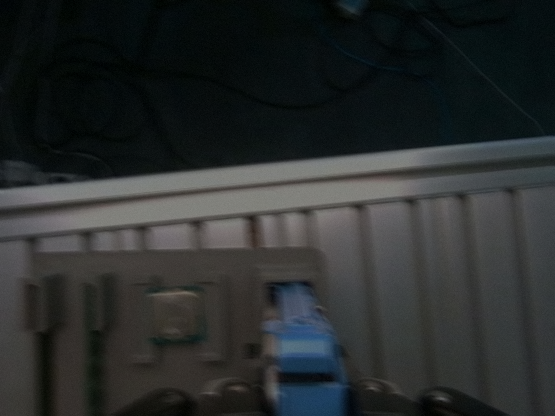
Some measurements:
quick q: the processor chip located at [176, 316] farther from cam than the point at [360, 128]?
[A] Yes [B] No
B
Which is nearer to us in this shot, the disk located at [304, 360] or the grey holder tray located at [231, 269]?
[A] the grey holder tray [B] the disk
B
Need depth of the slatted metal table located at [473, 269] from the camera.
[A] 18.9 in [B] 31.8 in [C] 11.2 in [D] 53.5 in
C
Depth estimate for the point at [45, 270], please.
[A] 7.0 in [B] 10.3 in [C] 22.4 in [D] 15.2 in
B
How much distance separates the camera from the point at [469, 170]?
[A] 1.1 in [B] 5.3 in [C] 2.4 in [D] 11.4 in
D
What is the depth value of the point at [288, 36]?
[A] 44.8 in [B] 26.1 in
A
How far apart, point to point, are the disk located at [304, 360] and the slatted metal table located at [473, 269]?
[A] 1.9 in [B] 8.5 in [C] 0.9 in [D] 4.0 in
B
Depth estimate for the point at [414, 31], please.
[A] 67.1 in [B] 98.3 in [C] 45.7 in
C
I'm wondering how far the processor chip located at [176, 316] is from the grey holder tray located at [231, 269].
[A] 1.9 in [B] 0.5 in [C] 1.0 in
A
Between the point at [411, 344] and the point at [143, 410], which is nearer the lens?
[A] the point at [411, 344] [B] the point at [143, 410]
B
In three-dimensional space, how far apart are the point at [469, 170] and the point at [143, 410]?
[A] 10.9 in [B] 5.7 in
A
